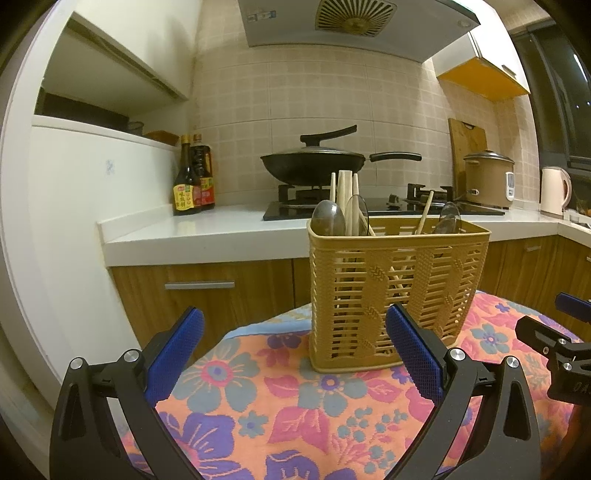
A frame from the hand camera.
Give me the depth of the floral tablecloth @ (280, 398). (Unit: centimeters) Maybe 17.7 cm.
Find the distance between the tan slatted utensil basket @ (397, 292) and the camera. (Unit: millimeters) I'd say 177 mm.
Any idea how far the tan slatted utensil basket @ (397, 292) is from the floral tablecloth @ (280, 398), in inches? Approximately 5.7 in.
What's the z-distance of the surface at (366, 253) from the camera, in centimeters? The camera is 16.7 cm from the surface at (366, 253).
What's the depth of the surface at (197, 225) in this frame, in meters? It's 0.455 m away.
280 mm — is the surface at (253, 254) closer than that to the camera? no
